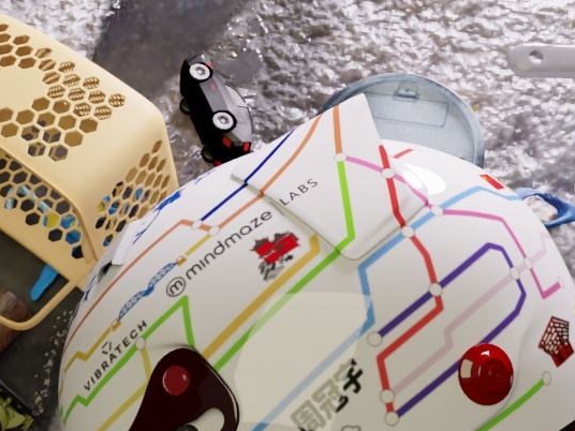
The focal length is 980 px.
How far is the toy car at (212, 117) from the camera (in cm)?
70.6
